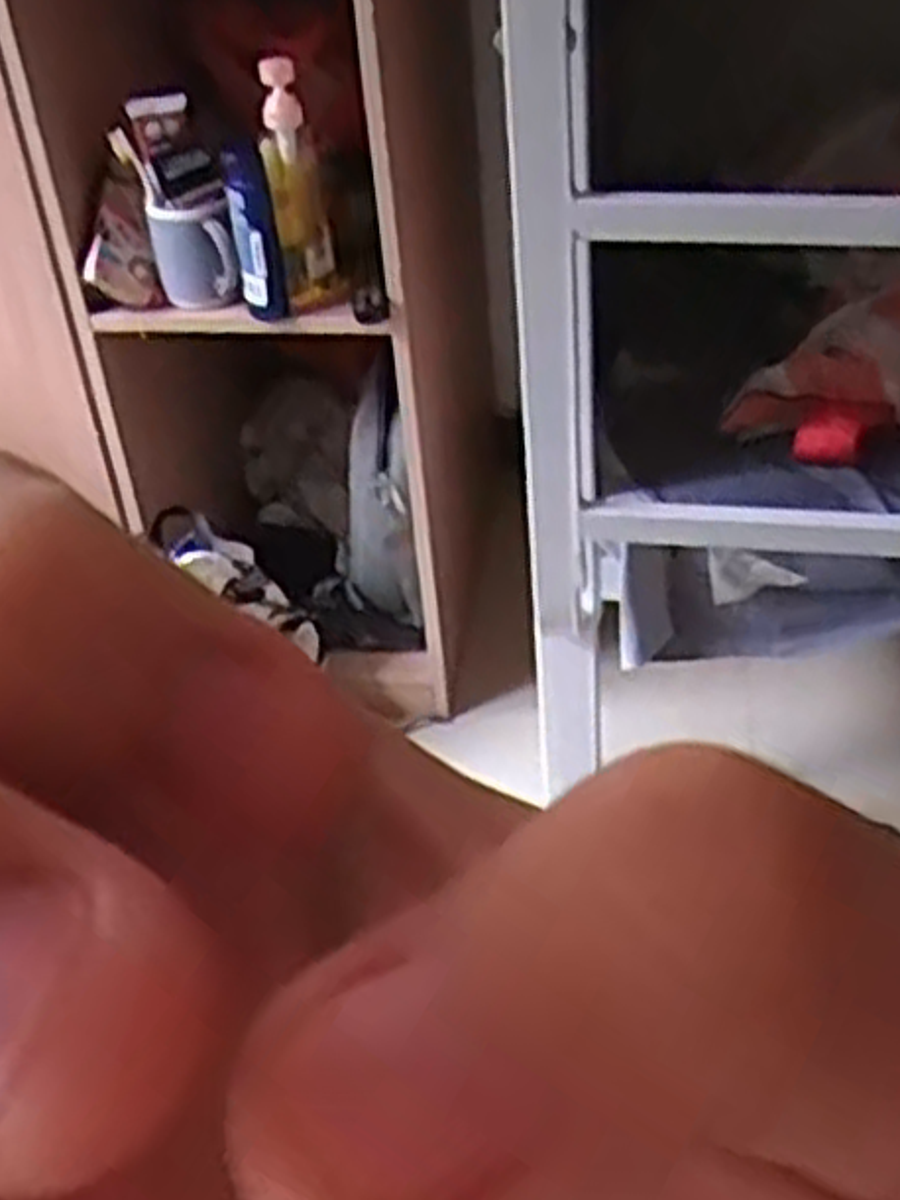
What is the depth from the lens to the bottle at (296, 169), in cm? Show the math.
Edge pixels: (269, 56), (320, 308)
Physical size across the line of sight ≈ 26.0 cm
Size in pixels = √((320 - 269)² + (308 - 56)²) = 257 px
Focal length ≈ 1300 px
Depth = focal length × physical size / size in pixels = 1300 × 26.0 / 257 = 131.5 cm
